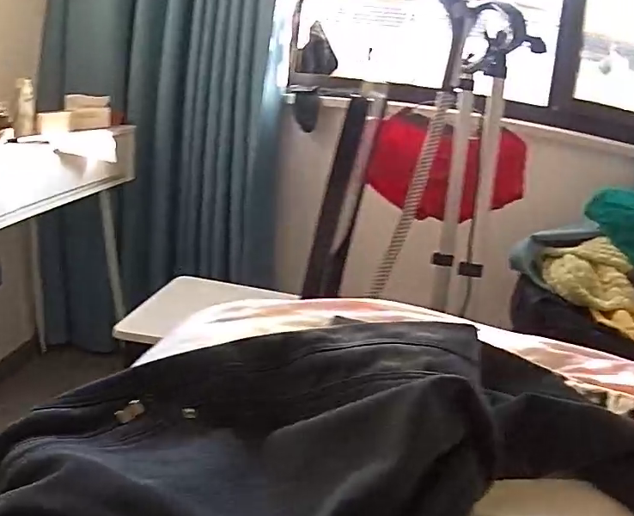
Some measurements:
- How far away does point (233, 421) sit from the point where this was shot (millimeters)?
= 500
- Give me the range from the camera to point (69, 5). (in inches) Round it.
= 74
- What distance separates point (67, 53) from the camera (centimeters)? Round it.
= 191
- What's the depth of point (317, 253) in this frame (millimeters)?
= 1164
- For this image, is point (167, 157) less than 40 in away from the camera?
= No.
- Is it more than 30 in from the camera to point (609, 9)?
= Yes.
